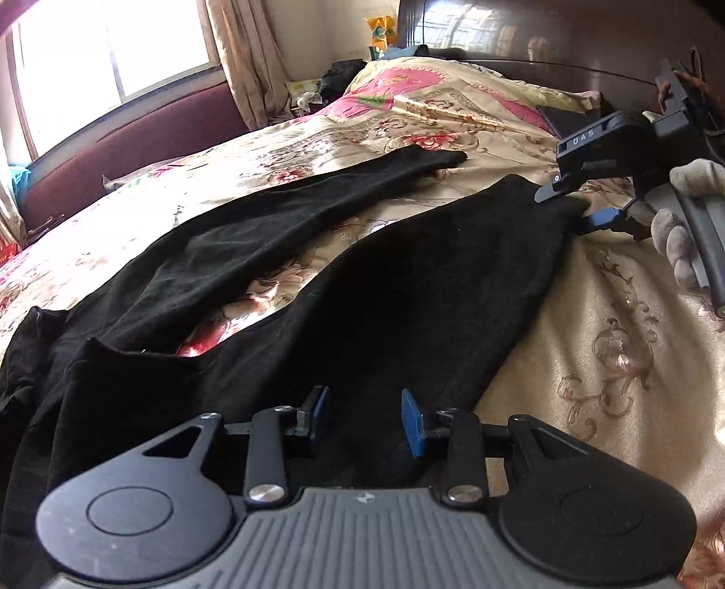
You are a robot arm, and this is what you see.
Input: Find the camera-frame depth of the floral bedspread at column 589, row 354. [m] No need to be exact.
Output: Maybe 0.17 metres.
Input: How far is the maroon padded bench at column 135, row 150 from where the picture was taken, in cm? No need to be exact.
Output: 143 centimetres from the camera.
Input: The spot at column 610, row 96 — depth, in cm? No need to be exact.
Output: The spot at column 610, row 96 sits about 51 centimetres away.
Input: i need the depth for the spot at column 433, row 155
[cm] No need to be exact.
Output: The spot at column 433, row 155 sits about 47 centimetres away.
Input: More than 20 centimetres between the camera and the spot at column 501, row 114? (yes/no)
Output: Yes
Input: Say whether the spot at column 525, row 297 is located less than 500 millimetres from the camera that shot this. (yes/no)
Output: Yes
